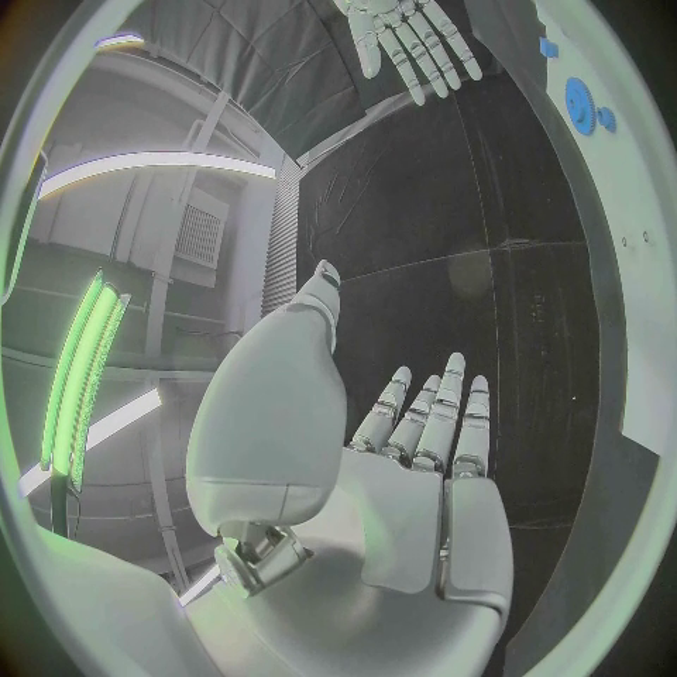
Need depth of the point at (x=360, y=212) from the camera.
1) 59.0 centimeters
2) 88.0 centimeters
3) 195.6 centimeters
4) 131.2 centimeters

2

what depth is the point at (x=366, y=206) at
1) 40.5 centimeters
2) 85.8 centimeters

2

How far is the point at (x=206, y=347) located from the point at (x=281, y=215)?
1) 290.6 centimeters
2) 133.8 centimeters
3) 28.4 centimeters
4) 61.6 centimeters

2

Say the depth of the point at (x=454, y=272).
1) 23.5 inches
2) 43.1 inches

1

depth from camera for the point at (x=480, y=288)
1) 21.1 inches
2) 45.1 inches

1

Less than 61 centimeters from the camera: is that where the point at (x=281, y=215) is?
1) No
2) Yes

1

